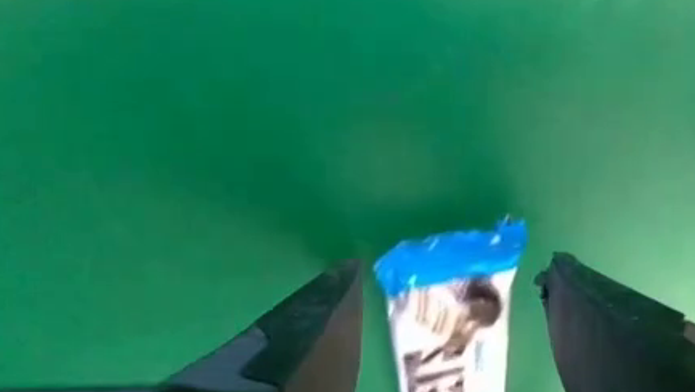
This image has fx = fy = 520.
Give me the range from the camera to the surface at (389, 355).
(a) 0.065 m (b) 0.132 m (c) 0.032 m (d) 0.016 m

(b)

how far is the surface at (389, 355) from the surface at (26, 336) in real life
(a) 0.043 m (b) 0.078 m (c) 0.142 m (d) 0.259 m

(b)

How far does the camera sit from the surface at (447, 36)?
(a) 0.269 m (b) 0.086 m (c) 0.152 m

(b)

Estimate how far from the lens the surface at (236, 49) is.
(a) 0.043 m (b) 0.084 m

(b)

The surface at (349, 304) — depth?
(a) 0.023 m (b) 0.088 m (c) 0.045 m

(b)

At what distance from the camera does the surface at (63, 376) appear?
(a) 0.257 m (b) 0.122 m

(b)

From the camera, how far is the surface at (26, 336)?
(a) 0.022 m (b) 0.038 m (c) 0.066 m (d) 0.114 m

(d)

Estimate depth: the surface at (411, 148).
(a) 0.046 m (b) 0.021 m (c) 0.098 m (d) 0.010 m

(c)

